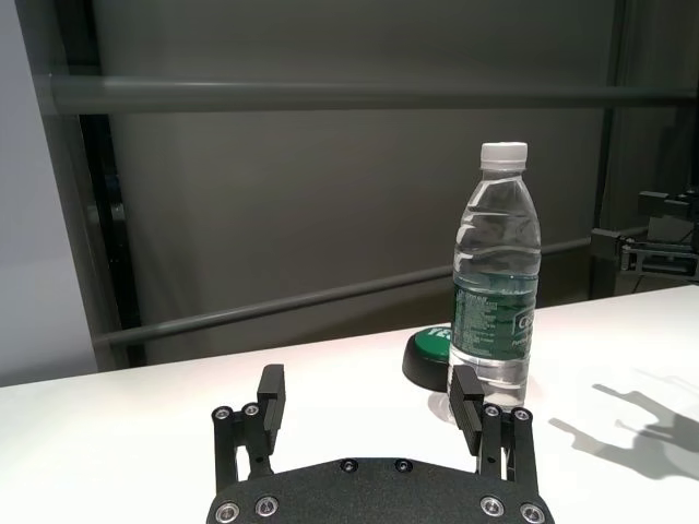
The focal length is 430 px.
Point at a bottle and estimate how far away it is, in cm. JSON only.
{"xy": [498, 237], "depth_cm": 30.1}
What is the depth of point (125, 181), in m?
0.78
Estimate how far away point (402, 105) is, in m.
0.73
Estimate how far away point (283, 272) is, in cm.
93.7
